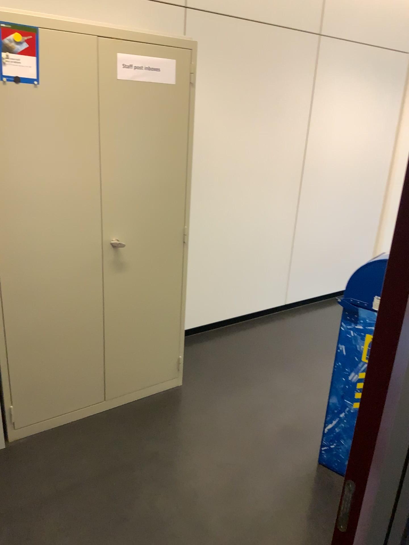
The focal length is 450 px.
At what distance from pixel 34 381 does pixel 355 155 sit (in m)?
3.02

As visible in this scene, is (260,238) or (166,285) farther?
(260,238)

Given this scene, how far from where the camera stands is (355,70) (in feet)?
11.4

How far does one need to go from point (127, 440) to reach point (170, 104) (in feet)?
5.45

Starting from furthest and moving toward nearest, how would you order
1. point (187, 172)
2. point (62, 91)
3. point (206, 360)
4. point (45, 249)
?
point (206, 360), point (187, 172), point (45, 249), point (62, 91)

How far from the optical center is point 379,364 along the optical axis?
3.02 feet

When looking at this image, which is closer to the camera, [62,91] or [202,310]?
[62,91]

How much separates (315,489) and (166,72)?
201 cm

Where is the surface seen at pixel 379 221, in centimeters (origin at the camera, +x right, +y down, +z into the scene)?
(164, -42, 424)

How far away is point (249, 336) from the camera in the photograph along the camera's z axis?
3422 millimetres

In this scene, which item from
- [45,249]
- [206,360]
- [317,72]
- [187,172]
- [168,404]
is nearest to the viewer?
[45,249]

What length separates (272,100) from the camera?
10.3ft

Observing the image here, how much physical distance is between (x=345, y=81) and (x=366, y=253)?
5.28ft

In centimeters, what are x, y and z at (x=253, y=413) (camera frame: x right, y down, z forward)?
(28, 82, 254)

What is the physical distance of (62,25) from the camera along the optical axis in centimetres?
180

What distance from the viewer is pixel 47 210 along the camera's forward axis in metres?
1.98

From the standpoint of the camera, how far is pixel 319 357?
10.5 ft

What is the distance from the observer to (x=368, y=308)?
1.92 meters

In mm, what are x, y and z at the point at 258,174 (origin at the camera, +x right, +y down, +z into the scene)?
(389, -661, 3264)

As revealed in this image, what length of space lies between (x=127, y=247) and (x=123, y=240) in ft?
0.14

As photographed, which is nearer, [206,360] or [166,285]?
[166,285]

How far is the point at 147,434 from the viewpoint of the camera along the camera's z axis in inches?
91.4

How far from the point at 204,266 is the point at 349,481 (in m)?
2.26
